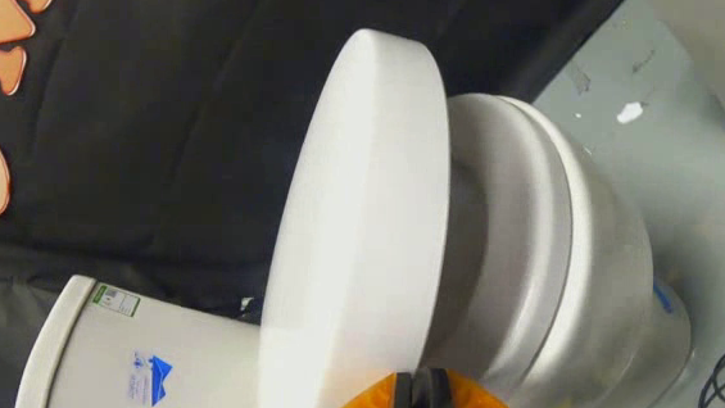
Who is nearer to the camera, point x=264, y=248 or the floor at x=714, y=207? Answer: floor at x=714, y=207
Work out how far point x=669, y=193 is from the camera's viewpoint. Answer in centimetres. Number only. Answer: 61.6
How far does the camera sit from point x=539, y=89 (centimetres)? Number only. Answer: 117.6
